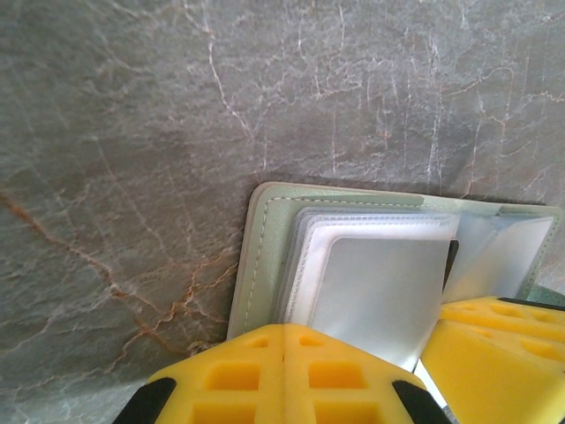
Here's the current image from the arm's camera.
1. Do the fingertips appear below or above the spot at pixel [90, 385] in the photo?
Above.
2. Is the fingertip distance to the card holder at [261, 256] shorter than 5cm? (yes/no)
Yes.
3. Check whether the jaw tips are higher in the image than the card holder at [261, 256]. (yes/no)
No.
